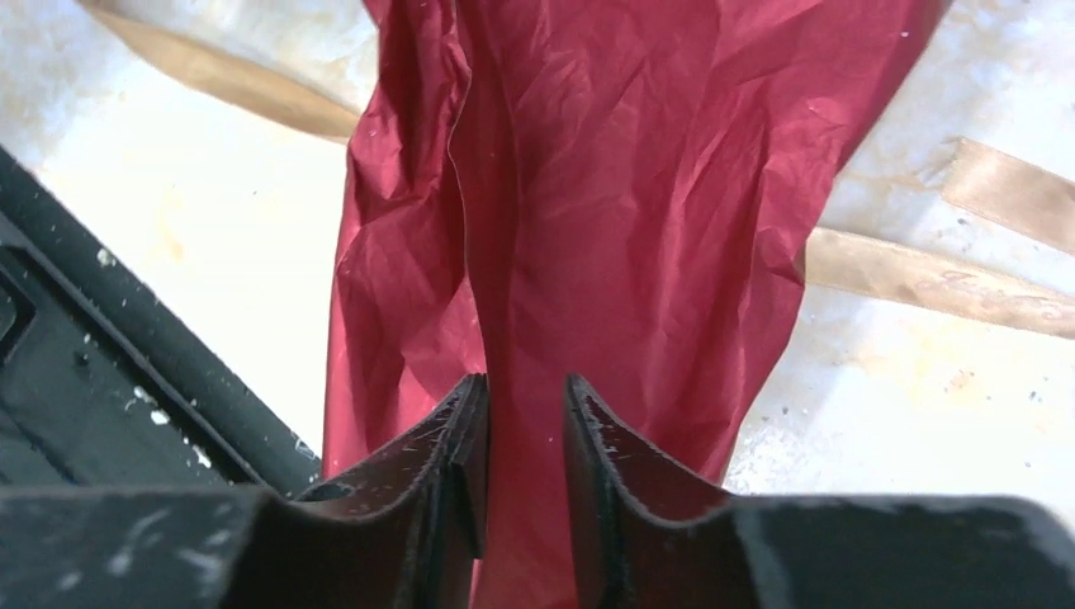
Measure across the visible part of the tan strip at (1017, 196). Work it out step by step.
True size ≈ 2.6 cm
Opposite edges: (1005, 225), (1031, 165)
Apparent size = sqrt((1031 - 1005)^2 + (225 - 165)^2) = 65 px
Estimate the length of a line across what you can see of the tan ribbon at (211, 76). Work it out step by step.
True size ≈ 2.4 cm
Opposite edges: (205, 93), (222, 51)
Apparent size = sqrt((222 - 205)^2 + (93 - 51)^2) = 45 px
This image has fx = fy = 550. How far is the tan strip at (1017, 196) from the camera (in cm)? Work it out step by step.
Distance = focal length * true size / apparent size = 550 * 2.6 / 65 = 22.0 cm
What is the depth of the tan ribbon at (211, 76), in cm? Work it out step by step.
Distance = focal length * true size / apparent size = 550 * 2.4 / 45 = 29.3 cm
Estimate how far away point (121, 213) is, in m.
0.297
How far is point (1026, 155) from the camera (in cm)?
21.8
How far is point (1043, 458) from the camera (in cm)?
21.0
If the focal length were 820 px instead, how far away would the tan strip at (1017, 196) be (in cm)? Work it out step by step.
Distance = focal length * true size / apparent size = 820 * 2.6 / 65 = 32.8 cm
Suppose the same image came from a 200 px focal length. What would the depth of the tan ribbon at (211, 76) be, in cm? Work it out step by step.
Distance = focal length * true size / apparent size = 200 * 2.4 / 45 = 10.7 cm
